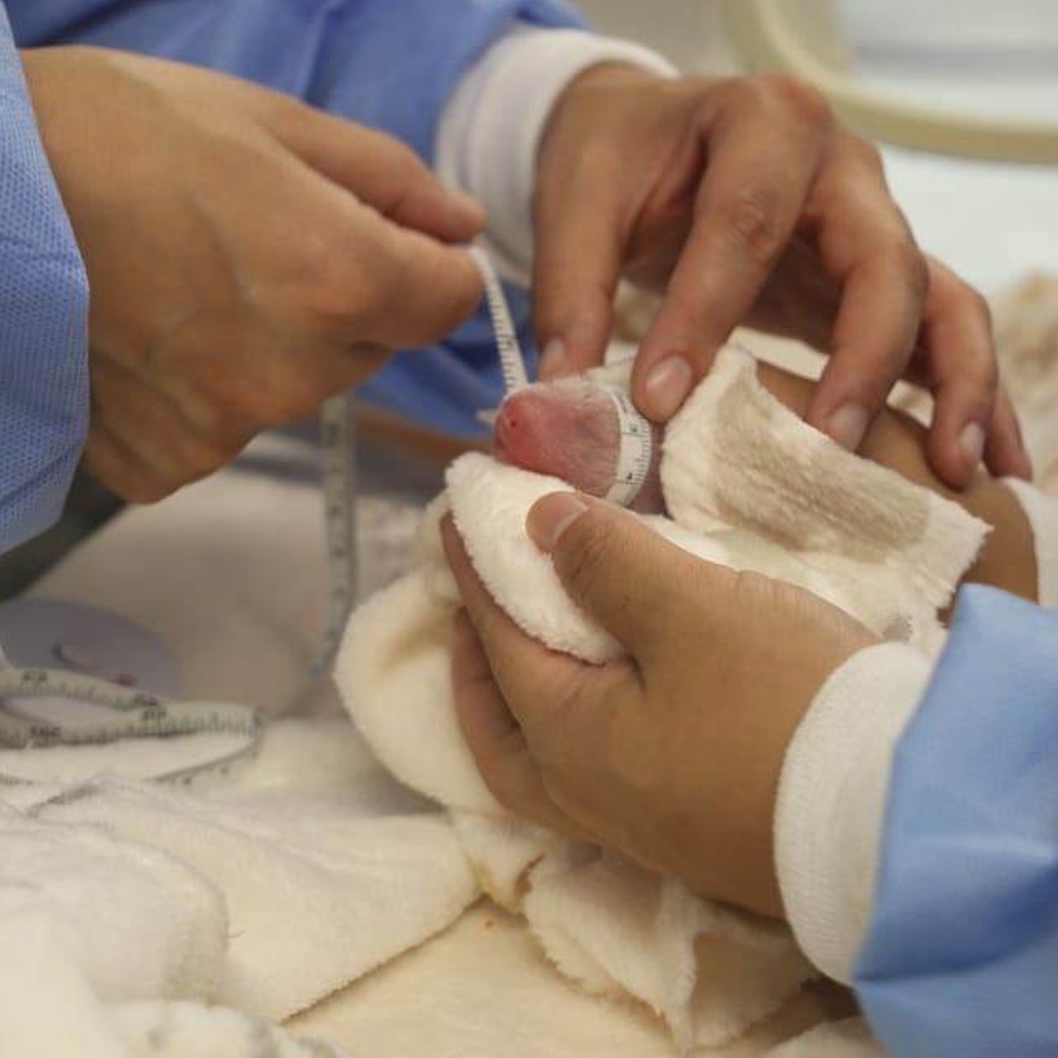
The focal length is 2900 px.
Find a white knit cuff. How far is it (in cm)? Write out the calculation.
Pixel: (844, 802)
Endpoints: (807, 957), (875, 647)
Apparent span = sqrt((875 - 807)^2 + (957 - 647)^2) = 317 px
Real span: about 6.5 cm
Distance = focal length * real span / apparent span = 2900 * 6.5 / 317 = 59.5 cm
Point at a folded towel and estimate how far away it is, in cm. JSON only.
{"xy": [77, 907], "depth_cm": 59.1}
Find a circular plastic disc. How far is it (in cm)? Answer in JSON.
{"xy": [70, 654], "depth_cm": 79.8}
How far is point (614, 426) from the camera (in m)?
0.710
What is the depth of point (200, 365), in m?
0.723
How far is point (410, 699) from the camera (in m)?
0.701
